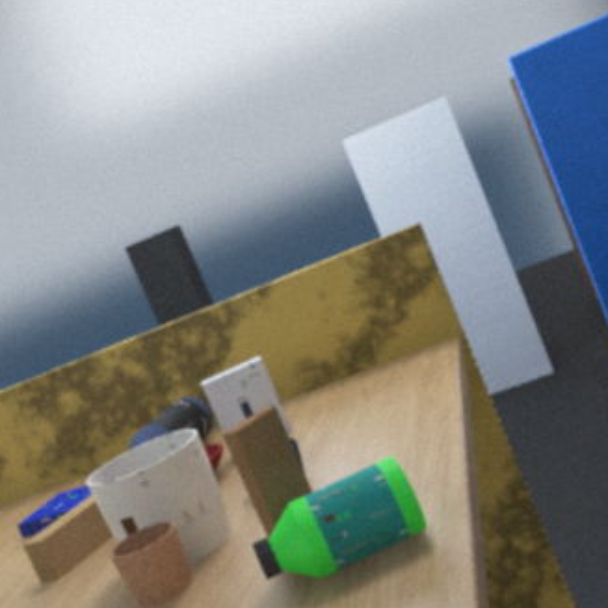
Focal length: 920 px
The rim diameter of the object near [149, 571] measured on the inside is 0.058 m.
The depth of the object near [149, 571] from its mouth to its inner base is 0.049 m.
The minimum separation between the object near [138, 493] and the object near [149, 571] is 0.008 m.
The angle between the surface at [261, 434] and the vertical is 0 deg.
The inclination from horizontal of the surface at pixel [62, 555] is 90 deg.
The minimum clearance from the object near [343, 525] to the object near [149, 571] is 0.109 m.
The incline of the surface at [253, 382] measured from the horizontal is 90 deg.
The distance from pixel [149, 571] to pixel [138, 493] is 0.085 m.
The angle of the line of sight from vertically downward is 83 deg.
